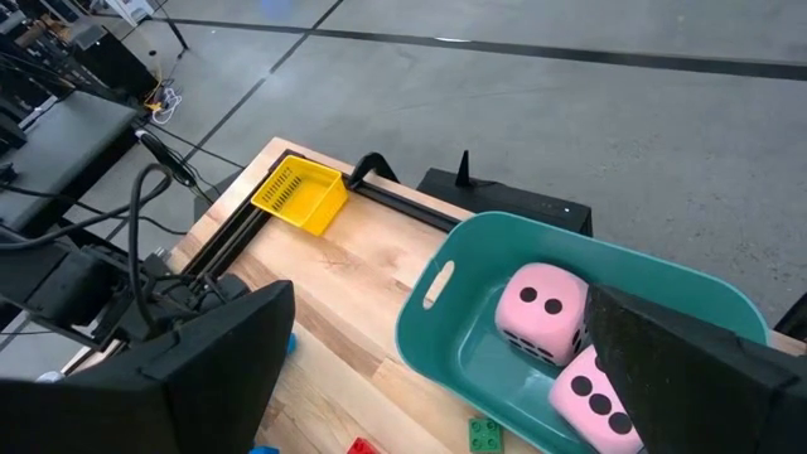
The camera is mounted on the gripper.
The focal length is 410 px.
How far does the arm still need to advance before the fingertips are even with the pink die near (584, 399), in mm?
180

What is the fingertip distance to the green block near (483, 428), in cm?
37.9

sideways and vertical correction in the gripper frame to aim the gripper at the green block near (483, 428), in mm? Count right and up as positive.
[73, -291]

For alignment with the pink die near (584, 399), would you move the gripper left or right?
right

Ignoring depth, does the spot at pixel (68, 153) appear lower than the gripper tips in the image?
no

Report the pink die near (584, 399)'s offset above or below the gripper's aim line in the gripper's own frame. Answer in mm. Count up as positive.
-204

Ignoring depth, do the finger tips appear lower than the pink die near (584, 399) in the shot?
no

